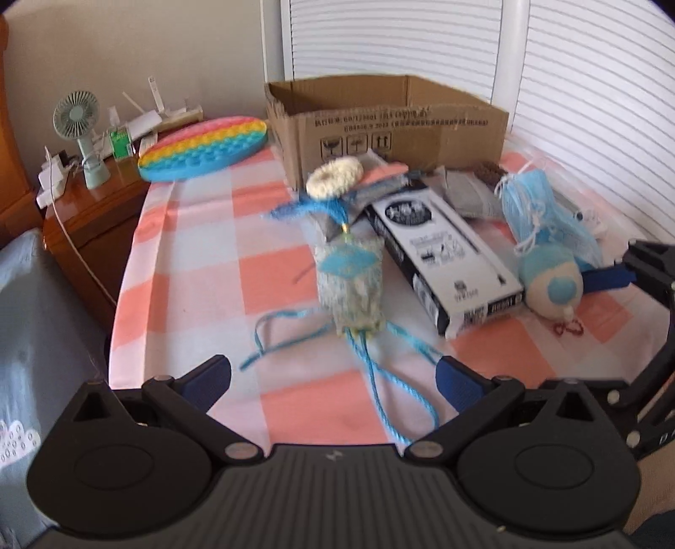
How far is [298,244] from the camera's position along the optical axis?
0.803ft

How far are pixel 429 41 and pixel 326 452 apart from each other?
29.61 inches

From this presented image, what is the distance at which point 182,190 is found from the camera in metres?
0.315

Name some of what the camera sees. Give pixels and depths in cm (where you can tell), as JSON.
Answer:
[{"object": "patterned cloth pouch", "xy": [352, 287], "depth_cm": 17.9}, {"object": "cream knitted ring", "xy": [336, 178]}]

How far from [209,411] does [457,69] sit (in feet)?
2.327

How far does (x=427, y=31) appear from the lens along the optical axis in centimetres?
49.8

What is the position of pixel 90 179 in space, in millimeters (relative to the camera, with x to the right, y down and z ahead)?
(-496, -209, 468)

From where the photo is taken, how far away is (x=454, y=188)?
10.53 inches

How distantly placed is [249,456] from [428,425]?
4.47 inches

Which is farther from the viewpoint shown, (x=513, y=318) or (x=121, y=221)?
(x=121, y=221)

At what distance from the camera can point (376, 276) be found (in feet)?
0.609

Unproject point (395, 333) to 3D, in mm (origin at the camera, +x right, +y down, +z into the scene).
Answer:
(36, 30, 182)

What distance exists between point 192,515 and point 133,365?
0.163 m

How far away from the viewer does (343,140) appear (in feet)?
0.862

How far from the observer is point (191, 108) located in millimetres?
707

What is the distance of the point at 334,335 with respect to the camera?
0.185 metres

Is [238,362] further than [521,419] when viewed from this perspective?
Yes

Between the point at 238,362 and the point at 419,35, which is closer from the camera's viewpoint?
the point at 238,362
